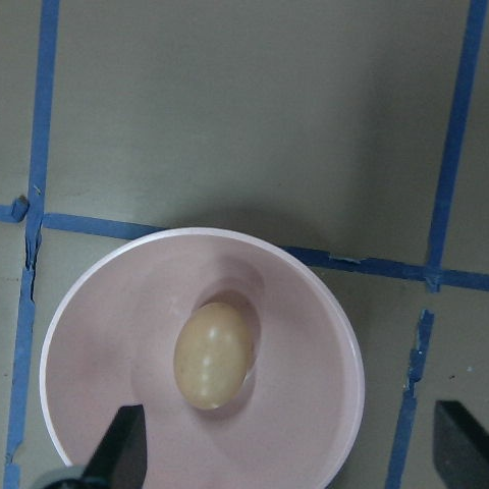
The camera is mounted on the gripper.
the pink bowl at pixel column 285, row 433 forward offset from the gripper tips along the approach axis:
9.1 centimetres
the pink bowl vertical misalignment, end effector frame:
5.4 centimetres down
